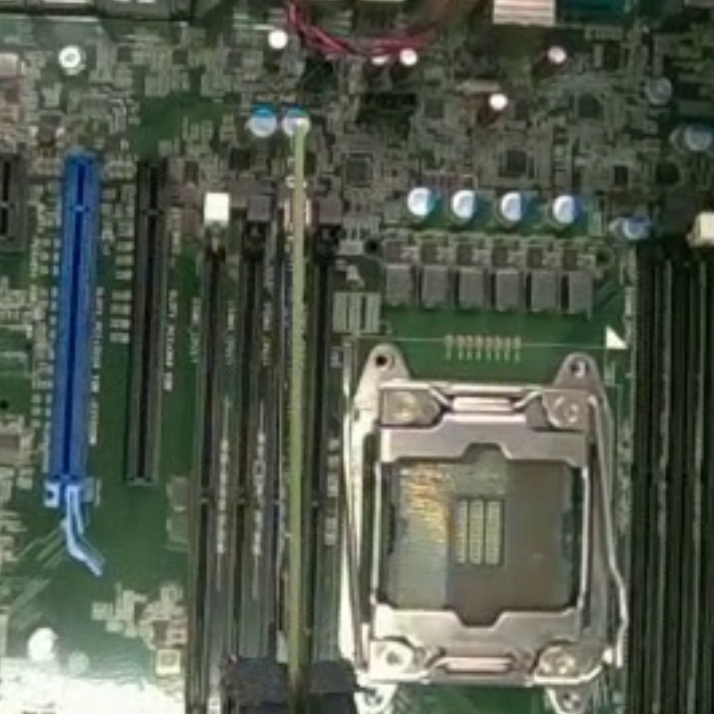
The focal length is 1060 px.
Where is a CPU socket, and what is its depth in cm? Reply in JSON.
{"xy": [484, 581], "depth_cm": 29.3}
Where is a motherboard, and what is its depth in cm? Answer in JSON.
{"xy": [124, 355], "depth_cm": 29.6}
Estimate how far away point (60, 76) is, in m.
0.301
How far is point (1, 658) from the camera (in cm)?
29.1
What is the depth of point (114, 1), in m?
0.287
